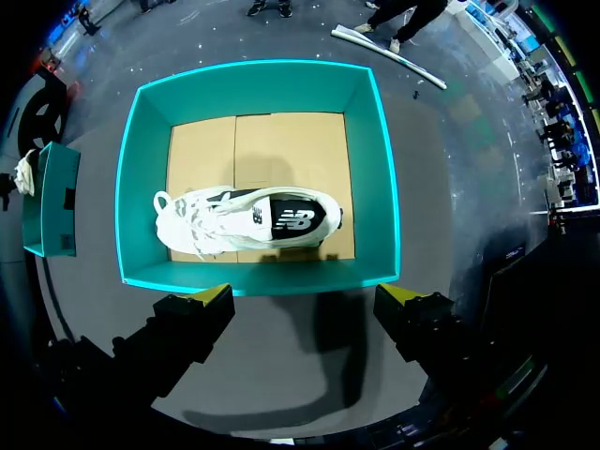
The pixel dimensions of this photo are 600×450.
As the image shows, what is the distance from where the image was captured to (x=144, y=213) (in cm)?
24.6

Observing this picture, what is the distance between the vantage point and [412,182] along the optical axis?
38.3 cm

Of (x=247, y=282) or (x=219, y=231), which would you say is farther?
(x=219, y=231)

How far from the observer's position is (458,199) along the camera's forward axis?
1.294m

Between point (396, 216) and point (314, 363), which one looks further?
point (314, 363)

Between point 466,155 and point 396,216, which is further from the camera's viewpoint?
point 466,155

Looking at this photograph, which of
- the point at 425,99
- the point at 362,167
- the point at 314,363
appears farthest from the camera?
the point at 425,99

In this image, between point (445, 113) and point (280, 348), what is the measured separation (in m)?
2.107

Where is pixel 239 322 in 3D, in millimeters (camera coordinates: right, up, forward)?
(-122, -200, 323)

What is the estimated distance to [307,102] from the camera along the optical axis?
1.040ft

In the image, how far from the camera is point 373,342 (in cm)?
35.2

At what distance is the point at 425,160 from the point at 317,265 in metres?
0.346

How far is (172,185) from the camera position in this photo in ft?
1.036

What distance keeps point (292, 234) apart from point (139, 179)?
0.264 m

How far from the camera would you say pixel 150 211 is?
0.263 m

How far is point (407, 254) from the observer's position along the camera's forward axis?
37.1 cm

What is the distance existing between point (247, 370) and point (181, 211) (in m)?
0.348

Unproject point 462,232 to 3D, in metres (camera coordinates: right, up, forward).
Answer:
(1.335, -0.136, 1.283)

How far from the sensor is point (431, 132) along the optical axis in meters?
0.400

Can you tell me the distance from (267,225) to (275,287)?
0.239ft

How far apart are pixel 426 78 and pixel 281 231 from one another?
7.015 feet

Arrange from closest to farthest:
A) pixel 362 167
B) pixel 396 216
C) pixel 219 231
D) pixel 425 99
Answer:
pixel 396 216, pixel 219 231, pixel 362 167, pixel 425 99

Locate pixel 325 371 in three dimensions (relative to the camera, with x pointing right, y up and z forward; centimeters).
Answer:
(4.7, -34.2, 33.6)
